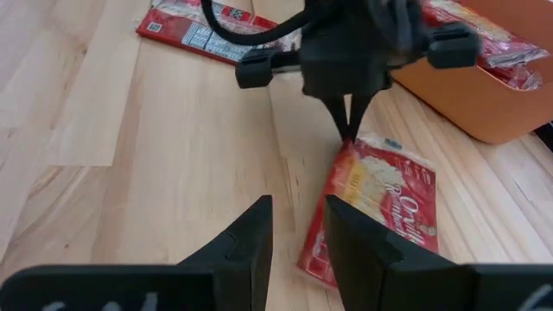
Q: how far should the hand go to the side and up or down to be in front of the bag located at (379, 207)
(in cm) Answer in JSON. Count left and up as positive.
A: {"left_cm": -7.8, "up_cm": -6.8}
Q: In gripper-forward terms, how far away is the bag located at (379, 207) from the tips (cm)? Answer in JSON.
A: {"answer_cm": 11.2}
